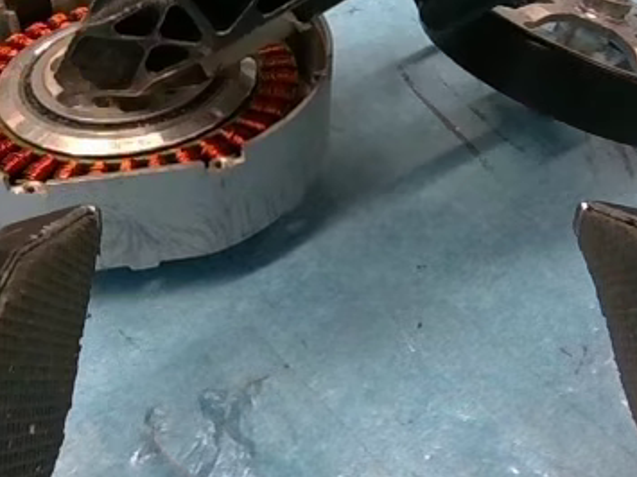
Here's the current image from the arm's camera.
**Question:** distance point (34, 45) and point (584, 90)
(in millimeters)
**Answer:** About 131 mm apart.

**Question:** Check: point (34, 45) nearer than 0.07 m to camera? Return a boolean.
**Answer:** false

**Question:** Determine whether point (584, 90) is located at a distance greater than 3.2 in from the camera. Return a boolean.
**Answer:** true

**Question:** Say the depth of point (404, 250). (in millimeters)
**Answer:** About 166 mm from the camera.

